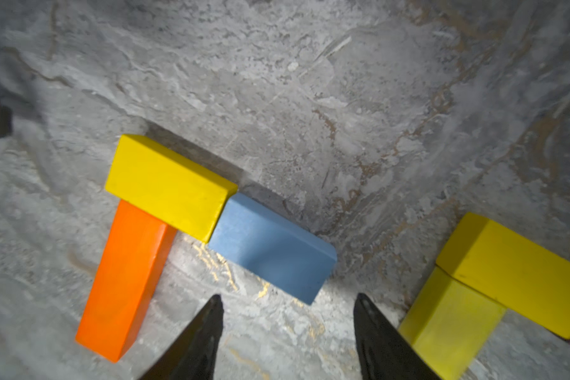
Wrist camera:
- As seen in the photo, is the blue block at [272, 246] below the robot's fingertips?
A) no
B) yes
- A
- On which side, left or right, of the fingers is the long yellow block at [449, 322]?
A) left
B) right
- B
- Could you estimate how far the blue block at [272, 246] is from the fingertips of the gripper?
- 0.027 m
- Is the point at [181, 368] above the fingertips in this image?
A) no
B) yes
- A
